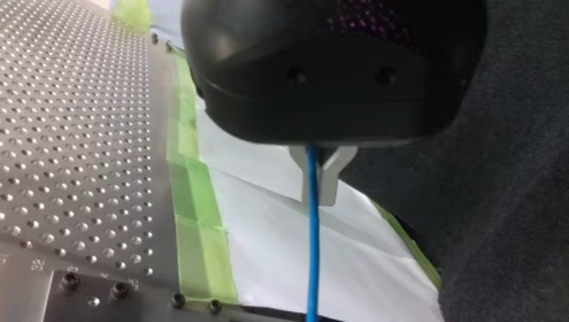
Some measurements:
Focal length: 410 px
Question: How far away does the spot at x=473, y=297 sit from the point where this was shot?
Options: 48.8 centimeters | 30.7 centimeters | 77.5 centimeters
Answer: 48.8 centimeters

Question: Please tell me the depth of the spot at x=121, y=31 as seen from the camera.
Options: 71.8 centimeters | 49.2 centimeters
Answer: 71.8 centimeters

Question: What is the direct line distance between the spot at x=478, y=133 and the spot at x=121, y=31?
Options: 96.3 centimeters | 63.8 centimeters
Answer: 63.8 centimeters

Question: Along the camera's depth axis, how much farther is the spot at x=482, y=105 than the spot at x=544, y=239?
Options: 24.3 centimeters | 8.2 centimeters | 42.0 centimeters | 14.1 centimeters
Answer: 24.3 centimeters

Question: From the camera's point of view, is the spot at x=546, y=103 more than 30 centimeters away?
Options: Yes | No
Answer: Yes

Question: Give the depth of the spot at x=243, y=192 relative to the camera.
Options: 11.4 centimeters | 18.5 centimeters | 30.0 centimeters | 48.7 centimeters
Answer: 48.7 centimeters

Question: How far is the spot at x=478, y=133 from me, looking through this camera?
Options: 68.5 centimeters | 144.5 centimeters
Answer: 68.5 centimeters

